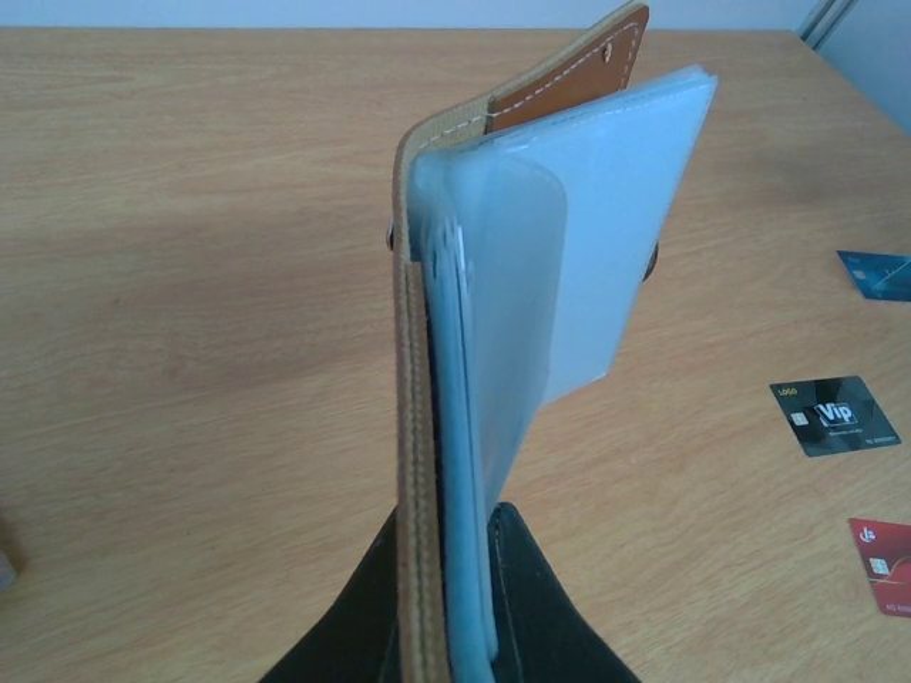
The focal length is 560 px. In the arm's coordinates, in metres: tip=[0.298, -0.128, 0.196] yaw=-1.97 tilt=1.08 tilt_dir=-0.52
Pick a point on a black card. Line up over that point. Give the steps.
Black card: pixel (833, 413)
Where the gripper would land: (359, 652)
Offset right in the image ≈ 0.308 m
Offset up in the image ≈ 0.154 m
Image right, in the arm's axes = (cos(yaw), sin(yaw)) = (cos(-1.97), sin(-1.97)) = (-0.389, -0.921)
Image up, in the arm's axes = (-sin(yaw), cos(yaw)) = (0.921, -0.389)
Move = offset right × image right + offset up × image up = 0.308 × (-0.389, -0.921) + 0.154 × (0.921, -0.389) = (0.022, -0.344) m
New position = tip + move = (0.298, -0.128) + (0.022, -0.344) = (0.320, -0.472) m
Length of the move = √(0.022² + (-0.344)²) = 0.345 m
Lined up to begin with (within 0.02 m)? 0.345 ≥ 0.02, so no
